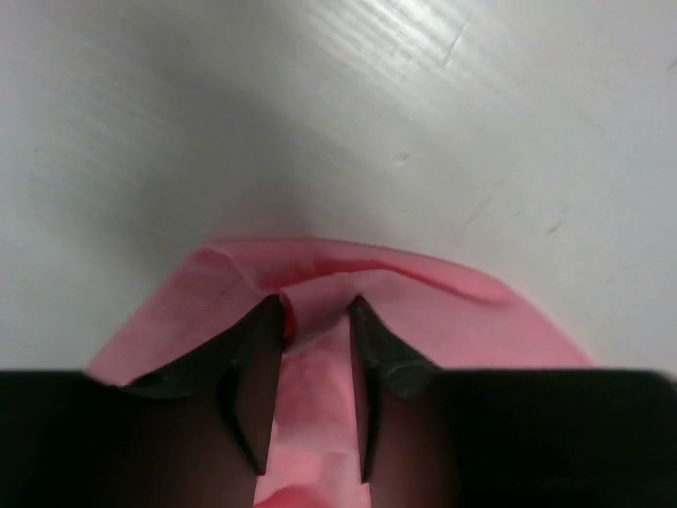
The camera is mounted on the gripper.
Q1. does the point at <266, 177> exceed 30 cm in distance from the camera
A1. no

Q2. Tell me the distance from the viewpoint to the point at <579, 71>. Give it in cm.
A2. 12.3

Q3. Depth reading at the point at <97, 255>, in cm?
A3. 13.5

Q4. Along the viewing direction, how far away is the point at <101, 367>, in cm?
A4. 15.7

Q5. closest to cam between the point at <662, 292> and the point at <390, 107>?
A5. point at <390, 107>

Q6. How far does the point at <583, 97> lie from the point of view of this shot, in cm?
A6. 12.7

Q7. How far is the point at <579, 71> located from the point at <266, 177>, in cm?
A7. 9.9

